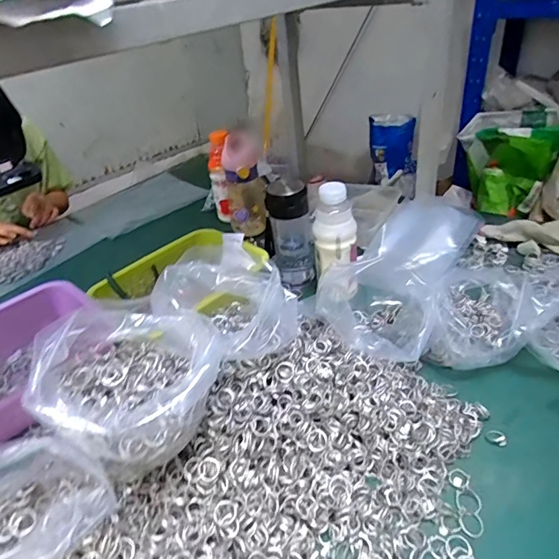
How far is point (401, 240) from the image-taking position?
0.826 m

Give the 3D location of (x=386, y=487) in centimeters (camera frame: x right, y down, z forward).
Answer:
(11.2, 21.6, 46.5)

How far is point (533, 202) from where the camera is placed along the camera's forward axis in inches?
65.27

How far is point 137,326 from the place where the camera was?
1.408ft

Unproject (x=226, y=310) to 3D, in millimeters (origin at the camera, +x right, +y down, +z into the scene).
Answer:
(-74, 43, 622)

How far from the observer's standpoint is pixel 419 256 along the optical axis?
787 millimetres

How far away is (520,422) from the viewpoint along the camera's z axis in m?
0.523

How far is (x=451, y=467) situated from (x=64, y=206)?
1215mm

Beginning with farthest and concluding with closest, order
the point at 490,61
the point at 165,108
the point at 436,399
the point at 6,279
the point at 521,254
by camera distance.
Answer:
the point at 165,108, the point at 490,61, the point at 6,279, the point at 521,254, the point at 436,399

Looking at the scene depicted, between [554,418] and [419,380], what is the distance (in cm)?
15.7

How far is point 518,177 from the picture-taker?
1590 mm

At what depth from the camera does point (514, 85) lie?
1721 millimetres

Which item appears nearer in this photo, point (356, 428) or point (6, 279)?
point (356, 428)

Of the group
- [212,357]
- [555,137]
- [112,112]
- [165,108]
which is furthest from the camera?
[165,108]

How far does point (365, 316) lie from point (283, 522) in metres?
0.315

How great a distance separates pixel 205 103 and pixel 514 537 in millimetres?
2374

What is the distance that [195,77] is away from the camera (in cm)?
226.5

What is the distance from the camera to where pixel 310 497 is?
1.492 ft

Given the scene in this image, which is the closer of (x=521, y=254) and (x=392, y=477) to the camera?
(x=392, y=477)

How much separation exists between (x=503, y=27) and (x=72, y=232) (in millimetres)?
1859

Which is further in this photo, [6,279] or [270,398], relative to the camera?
[6,279]

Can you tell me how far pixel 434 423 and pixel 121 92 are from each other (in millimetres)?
2010

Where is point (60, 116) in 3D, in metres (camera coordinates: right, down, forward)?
(-0.919, -0.684, 1.880)
